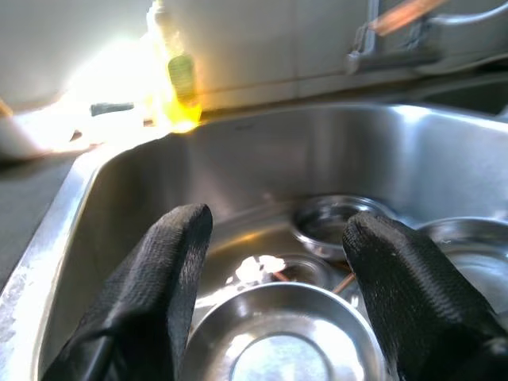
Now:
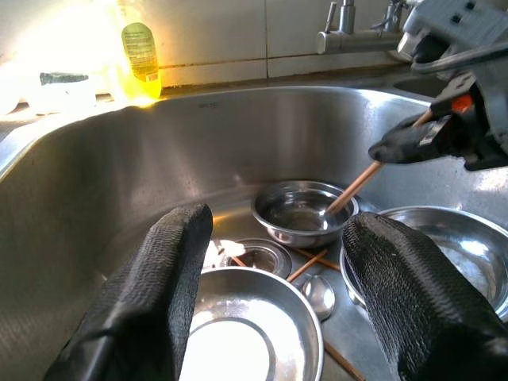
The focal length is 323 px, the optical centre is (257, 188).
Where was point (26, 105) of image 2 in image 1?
[80, 134]
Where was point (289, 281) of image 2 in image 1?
[333, 295]
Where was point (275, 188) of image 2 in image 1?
[311, 203]
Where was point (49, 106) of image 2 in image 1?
[100, 135]
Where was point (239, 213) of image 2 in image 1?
[275, 228]
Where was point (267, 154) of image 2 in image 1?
[300, 171]
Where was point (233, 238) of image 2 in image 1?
[272, 253]
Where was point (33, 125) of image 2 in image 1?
[90, 154]
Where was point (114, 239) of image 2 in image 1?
hidden
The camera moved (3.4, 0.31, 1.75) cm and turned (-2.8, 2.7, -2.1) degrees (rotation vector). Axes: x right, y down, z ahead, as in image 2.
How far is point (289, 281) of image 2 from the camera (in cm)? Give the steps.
Same point in image 1: (333, 295)
Lens distortion: small
With the camera's turn undone = (333, 295) rotated by (2.8, -2.7, 2.1) degrees = (313, 279)
Shift in x = 313 - 289 = 24 px
Pixels from centre = 313 - 257 = 56 px
Depth = (focal length * move right - pixels from centre * move ahead) / shift = (323 * 3.4 - 56 * 1.75) / 24 = (1098.2 - 98) / 24 = 1000.2 / 24 = 41.7 cm
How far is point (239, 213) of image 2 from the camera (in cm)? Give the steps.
Same point in image 1: (275, 228)
Lens distortion: small
With the camera's turn undone = (275, 228) rotated by (2.8, -2.7, 2.1) degrees = (259, 212)
Shift in x = 259 - 239 = 20 px
Pixels from centre = 259 - 257 = 2 px
Depth = (focal length * move right - pixels from centre * move ahead) / shift = (323 * 3.4 - 2 * 1.75) / 20 = (1098.2 - 3.5) / 20 = 1094.7 / 20 = 54.7 cm
